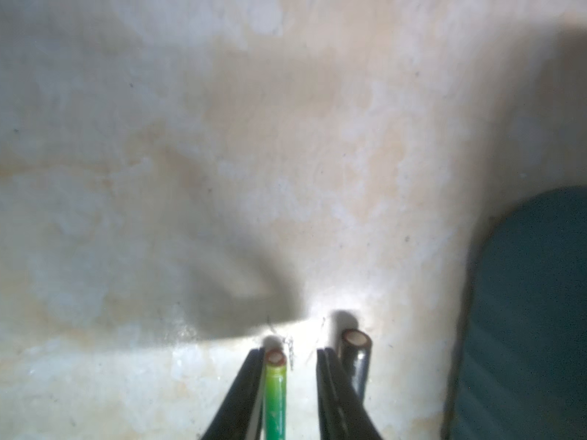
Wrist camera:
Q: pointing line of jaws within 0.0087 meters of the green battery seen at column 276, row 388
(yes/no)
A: No.
